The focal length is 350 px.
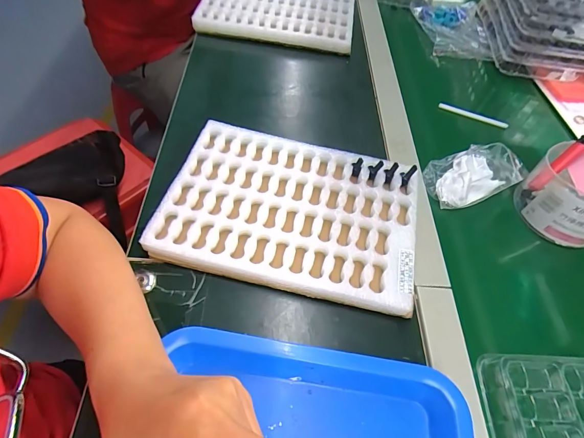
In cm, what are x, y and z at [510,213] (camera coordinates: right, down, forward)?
(29.7, -0.8, 48.3)

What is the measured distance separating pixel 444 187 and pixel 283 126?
22.9cm

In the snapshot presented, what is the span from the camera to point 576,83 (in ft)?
1.963

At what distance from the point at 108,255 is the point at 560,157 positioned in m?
0.496

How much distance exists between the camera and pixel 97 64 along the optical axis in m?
0.952

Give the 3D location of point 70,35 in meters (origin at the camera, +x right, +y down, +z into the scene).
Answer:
(-0.541, -0.449, 0.867)

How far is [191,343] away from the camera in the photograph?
11.61 inches

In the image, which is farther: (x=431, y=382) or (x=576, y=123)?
(x=576, y=123)

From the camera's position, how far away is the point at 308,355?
0.980 ft

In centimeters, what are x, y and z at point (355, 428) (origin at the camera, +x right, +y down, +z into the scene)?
(5.3, 17.4, 29.4)

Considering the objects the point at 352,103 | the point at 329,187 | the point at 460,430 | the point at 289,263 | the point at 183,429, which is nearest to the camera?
the point at 183,429

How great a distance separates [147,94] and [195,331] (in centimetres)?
78.2

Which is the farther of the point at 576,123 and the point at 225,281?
the point at 576,123

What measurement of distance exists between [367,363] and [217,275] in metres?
0.166

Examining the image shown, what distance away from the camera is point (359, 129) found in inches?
20.89

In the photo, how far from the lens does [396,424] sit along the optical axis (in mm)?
294

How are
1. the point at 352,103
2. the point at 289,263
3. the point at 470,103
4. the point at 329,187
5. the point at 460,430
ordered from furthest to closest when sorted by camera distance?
the point at 470,103 → the point at 352,103 → the point at 329,187 → the point at 289,263 → the point at 460,430

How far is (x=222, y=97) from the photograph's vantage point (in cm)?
52.3

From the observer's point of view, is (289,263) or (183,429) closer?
(183,429)

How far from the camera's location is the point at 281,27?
0.594m

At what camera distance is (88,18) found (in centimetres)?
90.7

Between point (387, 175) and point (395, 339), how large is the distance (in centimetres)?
19.0

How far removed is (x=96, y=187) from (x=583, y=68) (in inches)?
34.17
